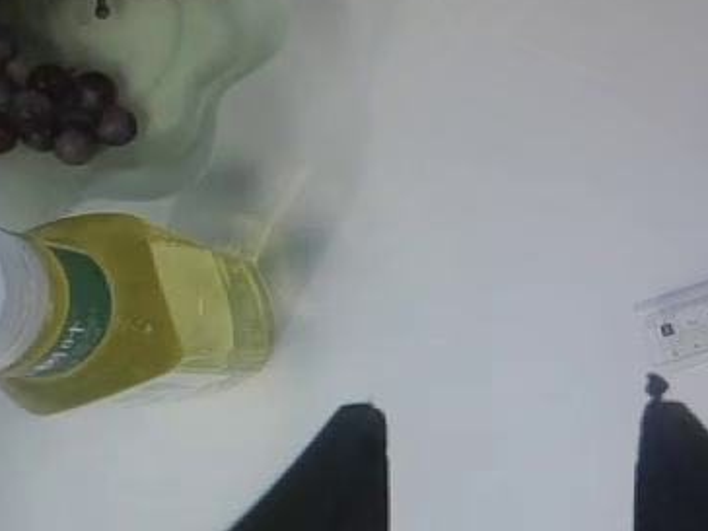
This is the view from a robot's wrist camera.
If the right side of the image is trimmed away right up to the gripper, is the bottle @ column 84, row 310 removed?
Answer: No
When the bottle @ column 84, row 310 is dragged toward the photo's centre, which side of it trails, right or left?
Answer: Left
